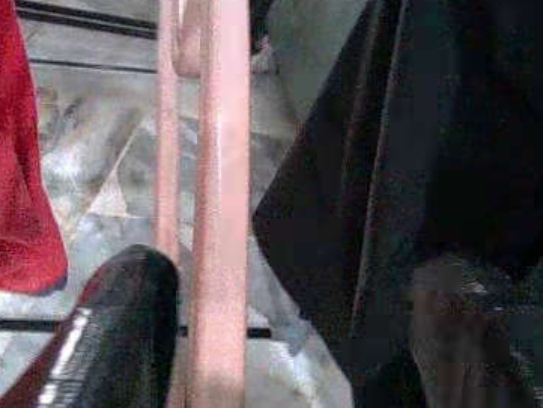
Estimate the distance from the camera to point (482, 274). Answer in centimetres. Round it. Number only.
=> 9
Estimate the distance from the camera to point (72, 160). Answer in centimetres. Round it. Number only.
=> 106
Estimate the distance from the camera to point (74, 390). Answer in centimetres. Round it. Number only.
=> 6
Estimate the distance from the camera to point (283, 328). Answer in centimetres. Round it. Number only.
=> 96
Estimate the distance from the camera to point (103, 243). Answer in centimetres. Round it. Number only.
=> 96
Estimate the distance from the camera to point (313, 389). Answer in centimetres. Round it. Number only.
=> 91
How far does the camera sit from point (60, 345)? Answer in centimetres. Round it. Number only.
=> 7
Distance between point (283, 328) and point (74, 390) please
Answer in centimetres. Round it. Number only.
=> 91
